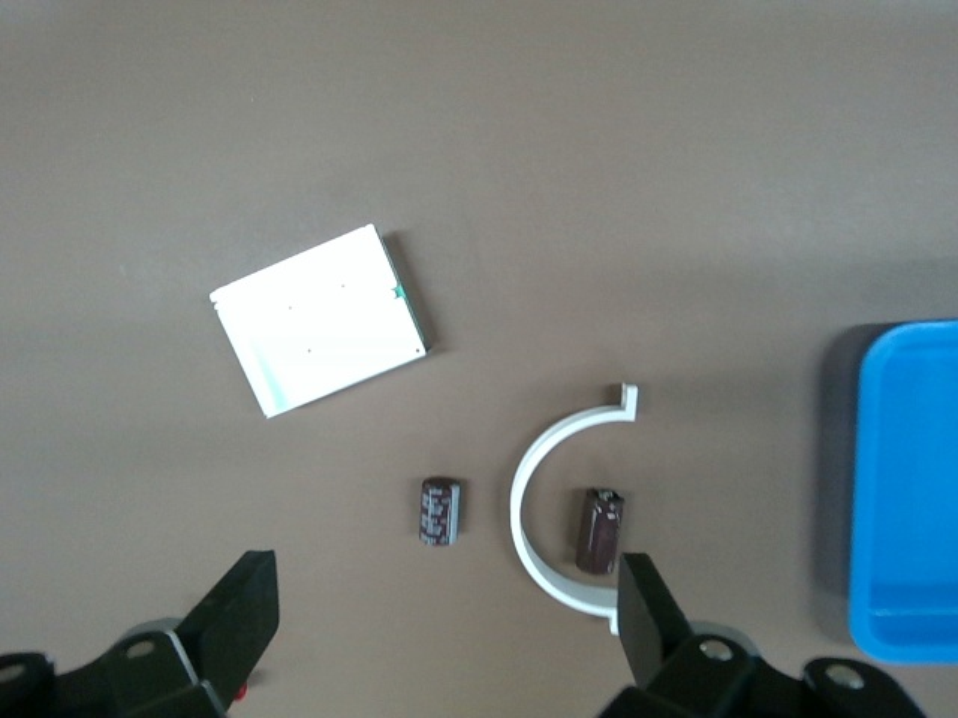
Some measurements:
offset from gripper axis to the curved white bracket located at <590, 599> (m; use signs: + is right and down): (+0.095, +0.149)
the curved white bracket located at <590, 599> distance from lens (m): 0.459
